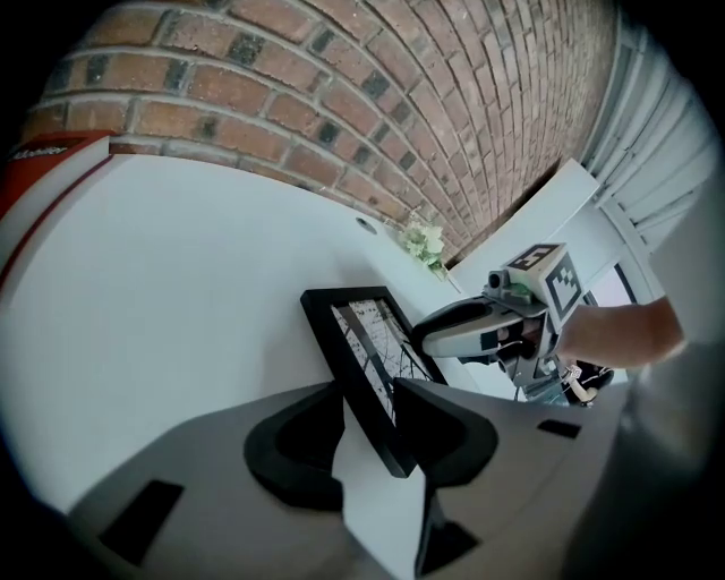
Along the camera's viewing axis, point x=511, y=229 is 86.8 cm out.
The camera is separated from point x=501, y=305 by 16.2 cm.
Measured from the camera, point x=489, y=299 is 18.6 cm away.
The camera's distance to point x=272, y=156 comes out to 21.5 cm.
Relative to the camera, point x=512, y=363 sits at a depth of 15.1 cm.
Ranking point x=225, y=363 and point x=298, y=344 by depth, the farther comes out as point x=298, y=344.
